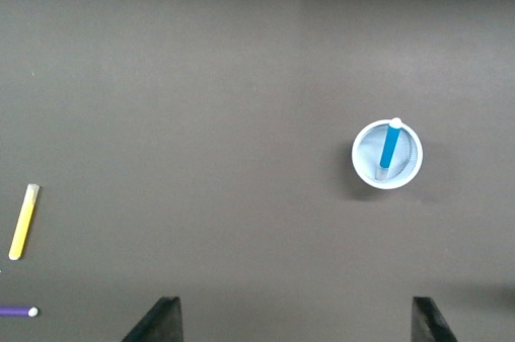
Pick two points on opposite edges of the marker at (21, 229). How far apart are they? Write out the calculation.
Real span ≈ 12.9 cm
Edges: (14, 259), (33, 185)
Span in the image = √((33 - 14)² + (259 - 185)²) = 76 px
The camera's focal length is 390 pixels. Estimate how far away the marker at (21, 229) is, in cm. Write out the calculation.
Depth = focal length × real span / span in the image = 390 × 12.9 / 76 = 66.2 cm
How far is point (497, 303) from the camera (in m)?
0.599
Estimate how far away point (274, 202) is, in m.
0.620
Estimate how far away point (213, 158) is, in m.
0.625
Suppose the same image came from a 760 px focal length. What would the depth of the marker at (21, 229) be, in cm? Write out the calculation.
Depth = focal length × real span / span in the image = 760 × 12.9 / 76 = 129.0 cm
